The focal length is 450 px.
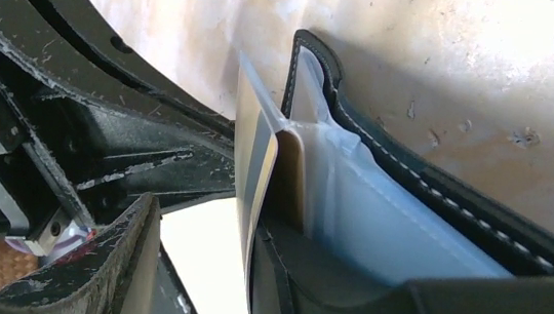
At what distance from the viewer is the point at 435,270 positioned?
0.325ft

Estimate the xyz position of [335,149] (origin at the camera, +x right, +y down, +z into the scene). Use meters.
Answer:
(0.015, -0.002, 0.117)

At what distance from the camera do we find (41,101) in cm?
14.7

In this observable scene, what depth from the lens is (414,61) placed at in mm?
132

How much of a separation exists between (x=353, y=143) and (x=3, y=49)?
10.9 centimetres

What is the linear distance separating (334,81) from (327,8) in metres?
0.030

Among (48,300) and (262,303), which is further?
(262,303)

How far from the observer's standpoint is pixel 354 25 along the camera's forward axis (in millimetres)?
147

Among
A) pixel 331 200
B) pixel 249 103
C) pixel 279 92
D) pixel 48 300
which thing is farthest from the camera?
pixel 279 92

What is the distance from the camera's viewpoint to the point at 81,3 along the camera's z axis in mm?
154

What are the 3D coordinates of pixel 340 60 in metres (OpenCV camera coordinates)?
(0.021, -0.033, 0.154)

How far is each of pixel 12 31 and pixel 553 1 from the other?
144 millimetres

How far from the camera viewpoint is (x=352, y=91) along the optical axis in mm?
151

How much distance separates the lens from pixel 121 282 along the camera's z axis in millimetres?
85

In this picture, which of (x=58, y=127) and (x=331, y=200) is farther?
(x=58, y=127)

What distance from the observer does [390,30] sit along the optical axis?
13.7 centimetres

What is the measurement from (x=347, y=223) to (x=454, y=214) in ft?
0.088

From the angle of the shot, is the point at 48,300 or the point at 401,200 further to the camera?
the point at 401,200

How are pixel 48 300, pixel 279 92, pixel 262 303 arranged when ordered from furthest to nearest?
1. pixel 279 92
2. pixel 262 303
3. pixel 48 300

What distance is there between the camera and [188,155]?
16.5cm

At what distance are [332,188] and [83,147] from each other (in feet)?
0.334

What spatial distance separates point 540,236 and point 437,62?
53mm

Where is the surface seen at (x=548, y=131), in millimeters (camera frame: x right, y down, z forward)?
(60, -6, 107)
